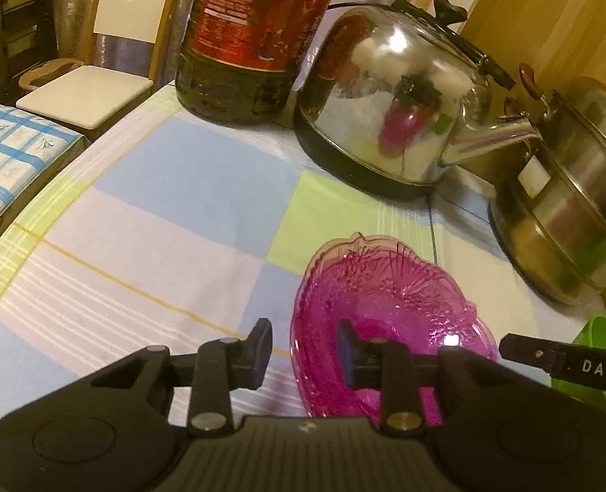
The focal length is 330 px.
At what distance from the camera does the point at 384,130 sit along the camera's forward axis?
343 mm

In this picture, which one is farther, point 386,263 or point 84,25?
point 84,25

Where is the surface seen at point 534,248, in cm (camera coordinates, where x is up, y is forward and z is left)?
(-0.3, 36.5, -30.7)

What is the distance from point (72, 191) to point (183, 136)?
14.5 centimetres

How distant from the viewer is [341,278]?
244 millimetres

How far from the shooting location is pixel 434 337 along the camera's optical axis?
25.3cm

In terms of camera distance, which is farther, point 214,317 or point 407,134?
point 407,134

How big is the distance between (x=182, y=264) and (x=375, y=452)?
0.23 m

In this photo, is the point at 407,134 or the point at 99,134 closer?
the point at 407,134

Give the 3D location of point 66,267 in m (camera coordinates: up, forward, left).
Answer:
(-0.016, 0.206, 0.180)

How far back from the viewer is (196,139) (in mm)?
349

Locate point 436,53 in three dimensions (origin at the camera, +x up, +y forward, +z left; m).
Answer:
(0.205, 0.290, -0.141)

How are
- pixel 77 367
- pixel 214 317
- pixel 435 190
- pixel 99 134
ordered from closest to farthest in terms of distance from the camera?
pixel 77 367 < pixel 214 317 < pixel 435 190 < pixel 99 134

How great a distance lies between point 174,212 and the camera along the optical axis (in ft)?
0.91

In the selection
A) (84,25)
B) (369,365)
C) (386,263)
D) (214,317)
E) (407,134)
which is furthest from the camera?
(84,25)

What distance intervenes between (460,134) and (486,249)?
17.4cm

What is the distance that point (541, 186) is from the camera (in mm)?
343

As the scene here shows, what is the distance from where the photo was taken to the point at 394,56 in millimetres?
298

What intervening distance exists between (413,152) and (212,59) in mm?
250

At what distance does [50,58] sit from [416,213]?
7.090 ft

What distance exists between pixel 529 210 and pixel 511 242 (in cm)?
5.5

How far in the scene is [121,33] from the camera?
37.38 inches

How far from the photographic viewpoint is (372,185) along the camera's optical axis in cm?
38.4
